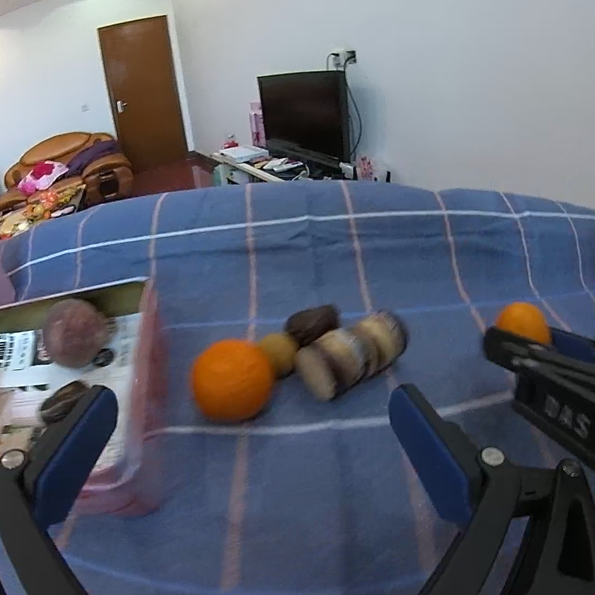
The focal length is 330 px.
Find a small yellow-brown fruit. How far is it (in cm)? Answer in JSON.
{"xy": [280, 351], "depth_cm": 19.2}
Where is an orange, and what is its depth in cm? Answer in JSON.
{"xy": [523, 322], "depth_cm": 13.0}
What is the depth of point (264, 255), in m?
0.274
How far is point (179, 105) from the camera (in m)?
3.650
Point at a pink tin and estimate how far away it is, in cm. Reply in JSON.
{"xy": [146, 410], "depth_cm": 15.5}
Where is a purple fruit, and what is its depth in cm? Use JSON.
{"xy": [76, 325], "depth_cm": 20.0}
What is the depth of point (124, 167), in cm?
280.4
